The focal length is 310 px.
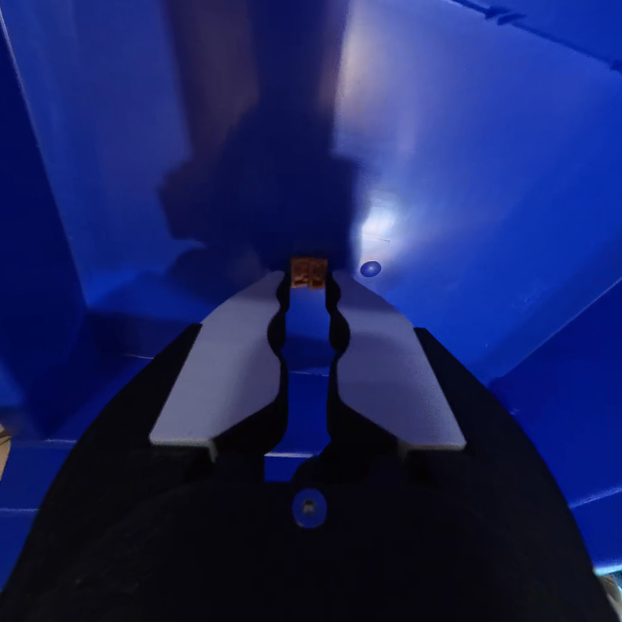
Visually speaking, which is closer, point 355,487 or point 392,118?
point 355,487

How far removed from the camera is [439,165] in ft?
0.370

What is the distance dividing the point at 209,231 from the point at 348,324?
0.242 ft

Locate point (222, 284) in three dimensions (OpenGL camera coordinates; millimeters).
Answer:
(-43, 14, -149)

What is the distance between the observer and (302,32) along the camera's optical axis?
0.271 ft

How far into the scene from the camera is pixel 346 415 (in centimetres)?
7.2

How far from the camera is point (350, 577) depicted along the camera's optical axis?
45mm

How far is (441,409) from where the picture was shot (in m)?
0.073

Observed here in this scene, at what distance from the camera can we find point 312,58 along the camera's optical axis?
3.44 inches

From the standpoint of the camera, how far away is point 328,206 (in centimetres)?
12.2

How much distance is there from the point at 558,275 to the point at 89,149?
214mm

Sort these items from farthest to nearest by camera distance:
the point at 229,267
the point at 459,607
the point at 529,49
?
the point at 229,267, the point at 529,49, the point at 459,607

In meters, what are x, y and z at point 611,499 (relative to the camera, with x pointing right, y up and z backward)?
(0.151, -0.093, -0.161)

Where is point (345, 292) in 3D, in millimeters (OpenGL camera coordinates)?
(13, 7, -111)

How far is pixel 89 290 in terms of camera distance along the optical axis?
146 millimetres

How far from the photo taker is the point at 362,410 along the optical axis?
0.235ft

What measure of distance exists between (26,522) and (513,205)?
0.785 feet

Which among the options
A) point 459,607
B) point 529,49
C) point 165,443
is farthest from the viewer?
point 529,49

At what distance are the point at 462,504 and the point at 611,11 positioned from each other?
99 mm

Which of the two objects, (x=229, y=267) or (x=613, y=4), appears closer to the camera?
(x=613, y=4)

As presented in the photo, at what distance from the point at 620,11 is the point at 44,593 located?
0.461 feet

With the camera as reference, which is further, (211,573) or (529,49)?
(529,49)
